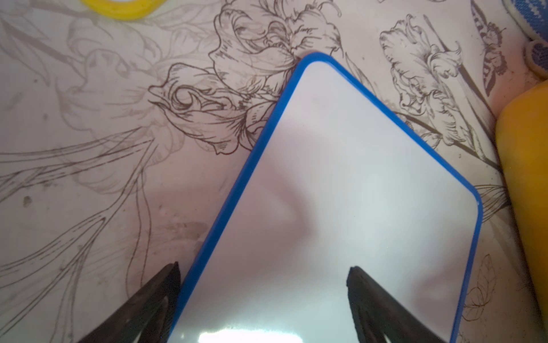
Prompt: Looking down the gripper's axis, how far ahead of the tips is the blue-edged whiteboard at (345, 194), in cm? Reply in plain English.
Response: Along the tool axis, the blue-edged whiteboard at (345, 194) sits beyond the tool tip by 4.7 cm.

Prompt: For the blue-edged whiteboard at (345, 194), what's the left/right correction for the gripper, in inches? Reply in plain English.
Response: Laterally, the blue-edged whiteboard at (345, 194) lies away from the gripper tips by 2.2 in right.

